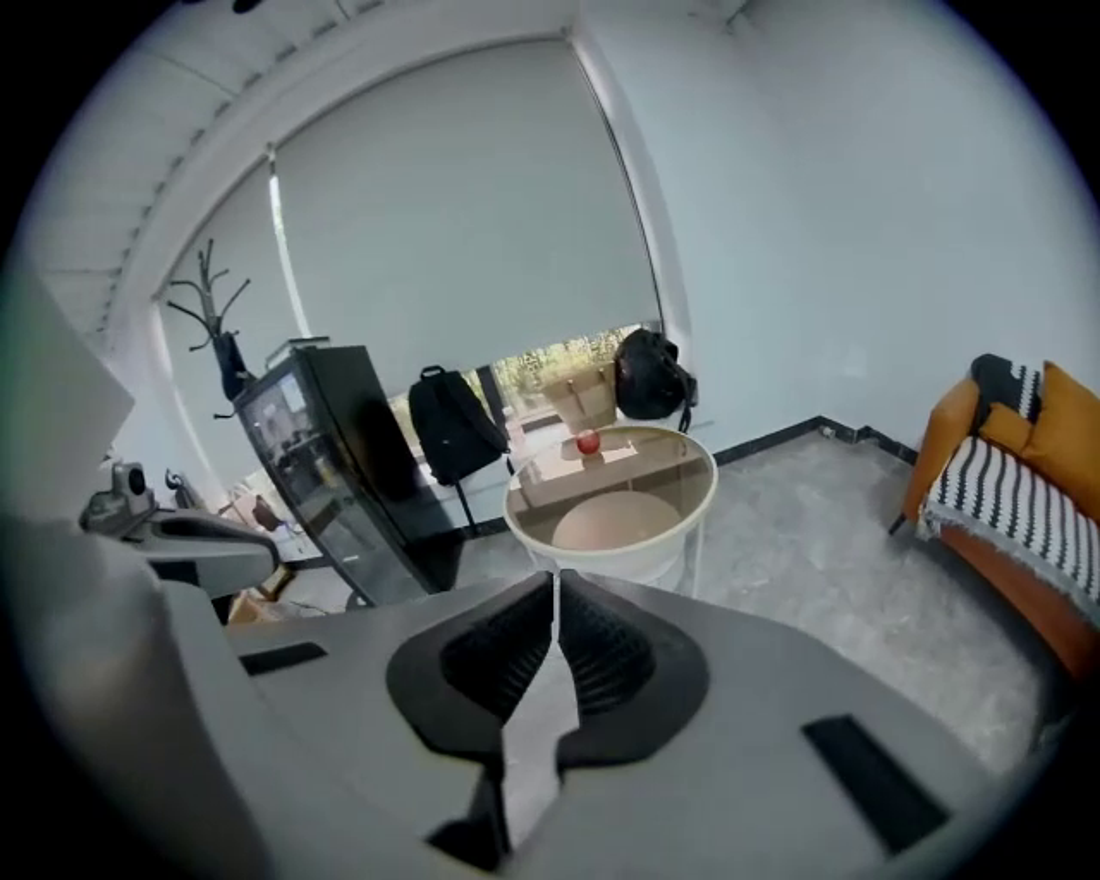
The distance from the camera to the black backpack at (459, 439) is 108.8 centimeters.
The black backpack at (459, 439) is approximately 31.0 centimeters in width.
